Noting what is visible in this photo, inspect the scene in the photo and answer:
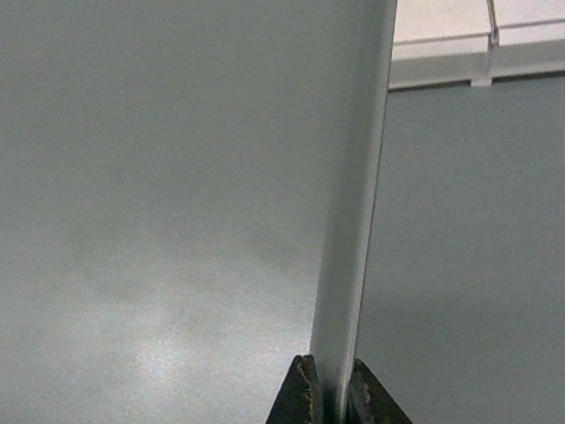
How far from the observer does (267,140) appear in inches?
4.80

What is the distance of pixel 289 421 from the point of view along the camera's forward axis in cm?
7.7

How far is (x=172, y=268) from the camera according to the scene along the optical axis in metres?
0.12

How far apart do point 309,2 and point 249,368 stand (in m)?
0.09

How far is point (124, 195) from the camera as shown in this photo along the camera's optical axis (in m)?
0.13

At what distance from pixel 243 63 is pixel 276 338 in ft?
0.21

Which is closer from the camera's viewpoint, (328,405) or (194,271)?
(328,405)

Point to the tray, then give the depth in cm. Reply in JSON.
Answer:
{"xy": [66, 184], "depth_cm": 13.1}

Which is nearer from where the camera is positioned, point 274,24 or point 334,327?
point 334,327

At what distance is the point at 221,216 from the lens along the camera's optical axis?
120 millimetres

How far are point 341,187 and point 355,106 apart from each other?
0.02 metres

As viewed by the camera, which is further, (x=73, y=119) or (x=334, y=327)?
(x=73, y=119)

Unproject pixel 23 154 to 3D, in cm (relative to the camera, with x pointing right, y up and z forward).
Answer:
(-6.3, 1.4, 13.5)

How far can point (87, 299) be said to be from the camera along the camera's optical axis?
0.393ft

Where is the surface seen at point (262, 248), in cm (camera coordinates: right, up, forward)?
(-0.4, -0.8, 11.3)

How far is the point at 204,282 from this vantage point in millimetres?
115

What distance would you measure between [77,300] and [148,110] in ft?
0.15

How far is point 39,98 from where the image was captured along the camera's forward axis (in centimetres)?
14.0
